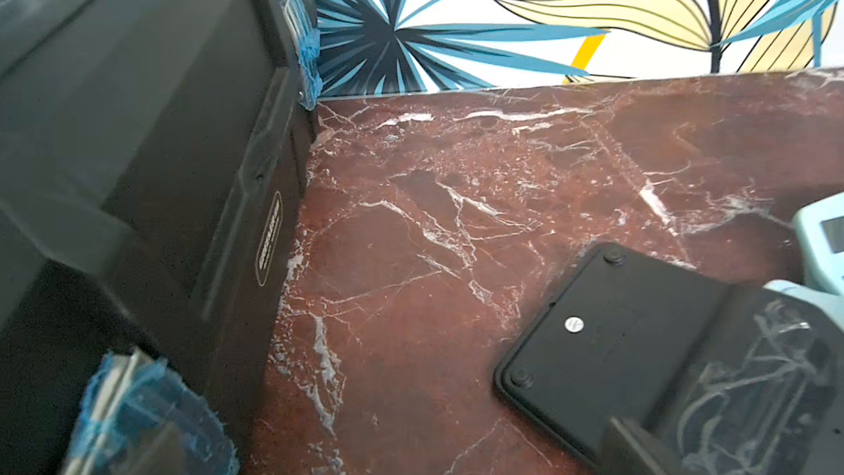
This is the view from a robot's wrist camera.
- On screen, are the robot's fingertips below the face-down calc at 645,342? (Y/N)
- Y
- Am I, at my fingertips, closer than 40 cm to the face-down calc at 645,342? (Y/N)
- Y
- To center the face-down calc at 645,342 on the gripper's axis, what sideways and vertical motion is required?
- right by 13.0 cm and down by 7.7 cm
